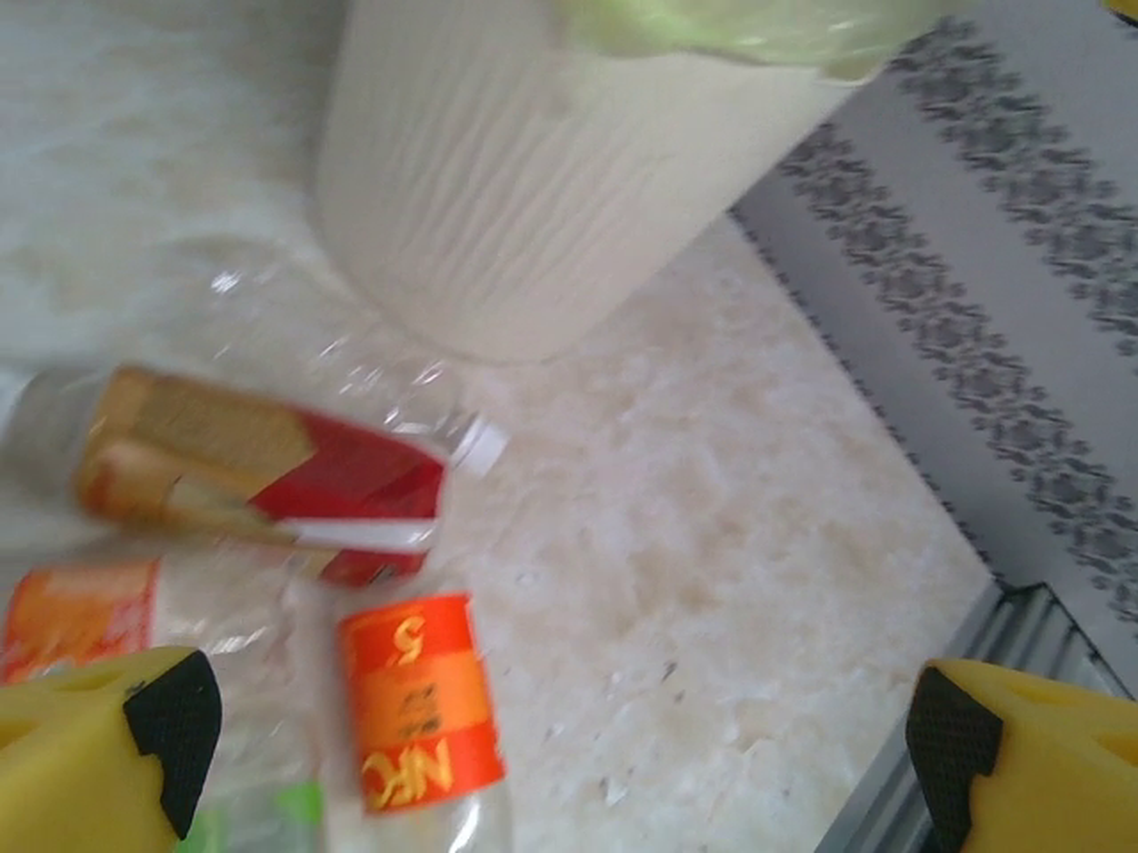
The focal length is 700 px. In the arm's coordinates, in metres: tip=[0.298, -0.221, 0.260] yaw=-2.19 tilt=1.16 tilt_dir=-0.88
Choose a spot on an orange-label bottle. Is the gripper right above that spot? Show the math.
Orange-label bottle: pixel (413, 702)
Going straight down, the gripper lands at: (266, 831)
Error right in the image ~ 0.043 m
Error up in the image ~ 0.047 m
Image right, in the arm's axes = (cos(yaw), sin(yaw)) = (cos(-2.19), sin(-2.19)) = (-0.580, -0.814)
Image up, in the arm's axes = (-sin(yaw), cos(yaw)) = (0.814, -0.580)
Move = error right * image right + error up * image up = 0.043 * (-0.580, -0.814) + 0.047 * (0.814, -0.580) = (0.013, -0.062) m
Goal = tip + move = (0.298, -0.221) + (0.013, -0.062) = (0.311, -0.283) m
Distance to move = sqrt(0.013**2 + (-0.062)**2) = 0.063 m
Lined up (within 0.02 m)? 0.063 >= 0.02, so no
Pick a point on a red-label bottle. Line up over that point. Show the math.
Red-label bottle: pixel (269, 470)
Going straight down, the gripper lands at: (266, 831)
Error right in the image ~ -0.032 m
Error up in the image ~ 0.122 m
Image right, in the arm's axes = (cos(yaw), sin(yaw)) = (cos(-2.19), sin(-2.19)) = (-0.580, -0.814)
Image up, in the arm's axes = (-sin(yaw), cos(yaw)) = (0.814, -0.580)
Move = error right * image right + error up * image up = -0.032 * (-0.580, -0.814) + 0.122 * (0.814, -0.580) = (0.118, -0.045) m
Goal = tip + move = (0.298, -0.221) + (0.118, -0.045) = (0.416, -0.266) m
Distance to move = sqrt(0.118**2 + (-0.045)**2) = 0.126 m
Lined up before moving (within 0.02 m)? 0.126 >= 0.02, so no
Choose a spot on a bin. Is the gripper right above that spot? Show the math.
Bin: pixel (536, 178)
Going straight down, the gripper lands at: (266, 831)
Error right in the image ~ 0.034 m
Error up in the image ~ 0.252 m
Image right, in the arm's axes = (cos(yaw), sin(yaw)) = (cos(-2.19), sin(-2.19)) = (-0.580, -0.814)
Image up, in the arm's axes = (-sin(yaw), cos(yaw)) = (0.814, -0.580)
Move = error right * image right + error up * image up = 0.034 * (-0.580, -0.814) + 0.252 * (0.814, -0.580) = (0.185, -0.174) m
Goal = tip + move = (0.298, -0.221) + (0.185, -0.174) = (0.483, -0.395) m
Distance to move = sqrt(0.185**2 + (-0.174)**2) = 0.254 m
Lined up (within 0.02 m)? 0.254 >= 0.02, so no
